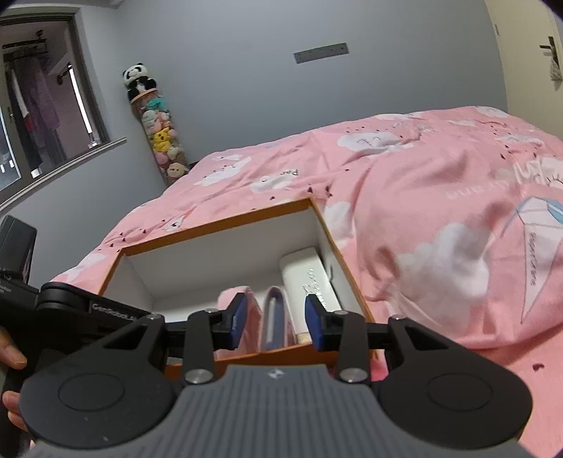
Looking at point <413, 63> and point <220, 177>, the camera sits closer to point <220, 177>.
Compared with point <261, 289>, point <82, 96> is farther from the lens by 1.2 m.
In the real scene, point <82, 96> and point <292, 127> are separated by 1.9 m, point to point.
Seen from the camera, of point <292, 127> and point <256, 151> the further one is point <292, 127>.
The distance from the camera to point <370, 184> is 0.4 m.
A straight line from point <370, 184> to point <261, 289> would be 0.2 m long.
